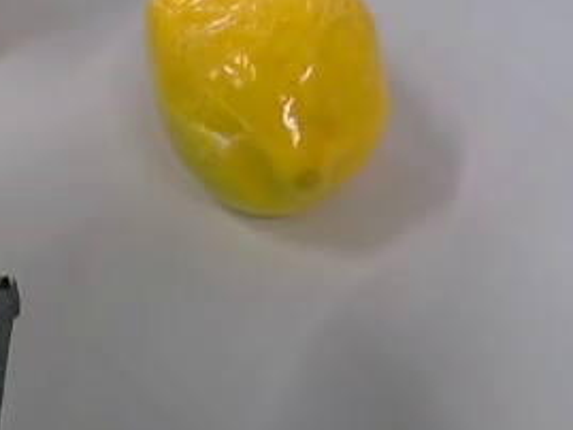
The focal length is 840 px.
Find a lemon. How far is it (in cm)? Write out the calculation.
Location: (269, 71)
Endpoints: (159, 99), (380, 44)
Size in pixels = sqrt((380 - 159)^2 + (99 - 44)^2) = 228 px
Physical size ≈ 5.0 cm
Depth = focal length * physical size / size in pixels = 840 * 5.0 / 228 = 18.4 cm
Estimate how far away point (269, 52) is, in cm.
17.2
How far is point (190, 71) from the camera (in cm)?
17.7
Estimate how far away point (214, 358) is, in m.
0.16
